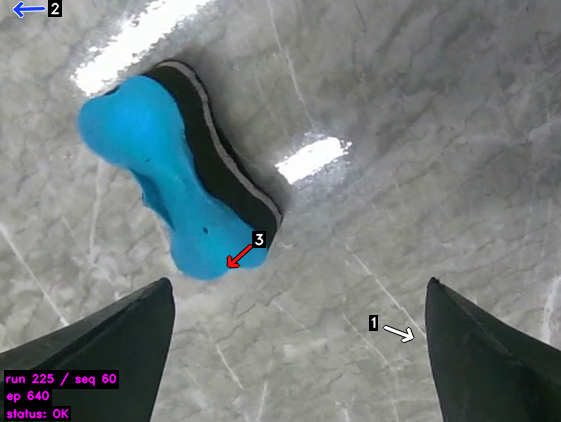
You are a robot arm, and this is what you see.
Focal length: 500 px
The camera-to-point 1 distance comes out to 20.0 cm.
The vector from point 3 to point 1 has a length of 8.3 cm.
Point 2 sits 16.7 cm from the camera.
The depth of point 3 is 17.5 cm.
